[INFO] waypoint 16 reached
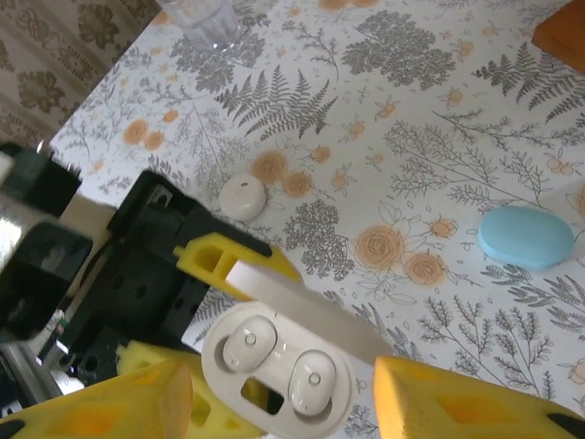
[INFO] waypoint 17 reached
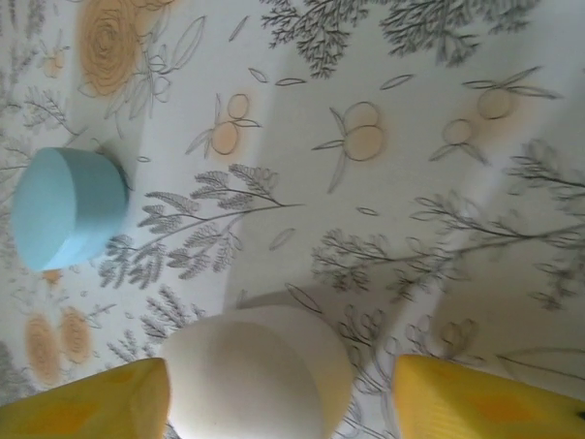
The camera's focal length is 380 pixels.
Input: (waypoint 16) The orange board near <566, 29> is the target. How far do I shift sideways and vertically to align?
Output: 25.0 centimeters to the right / 9.3 centimeters up
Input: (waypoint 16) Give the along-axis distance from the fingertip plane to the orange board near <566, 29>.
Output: 29.6 centimeters
